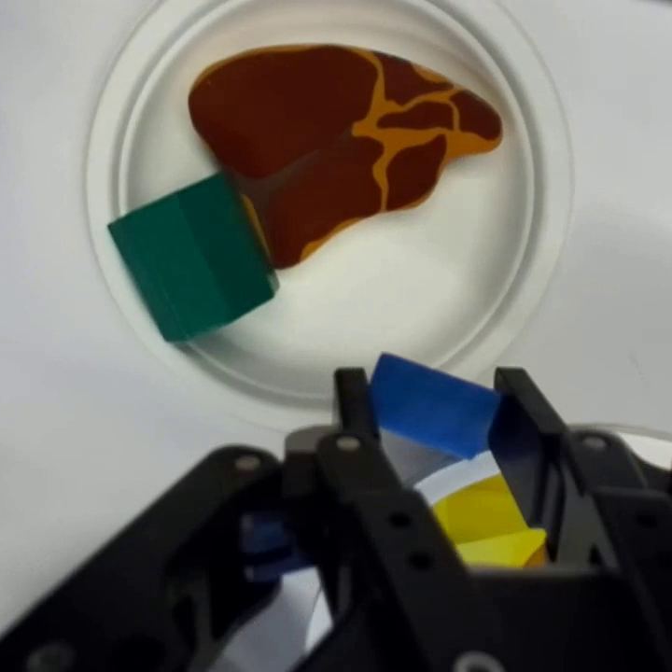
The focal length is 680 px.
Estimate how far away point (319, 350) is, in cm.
23.4
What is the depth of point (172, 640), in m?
0.08
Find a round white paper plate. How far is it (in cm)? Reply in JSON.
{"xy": [421, 287], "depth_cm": 22.6}
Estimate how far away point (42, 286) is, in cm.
23.8
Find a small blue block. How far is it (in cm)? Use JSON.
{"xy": [437, 409], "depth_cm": 16.5}
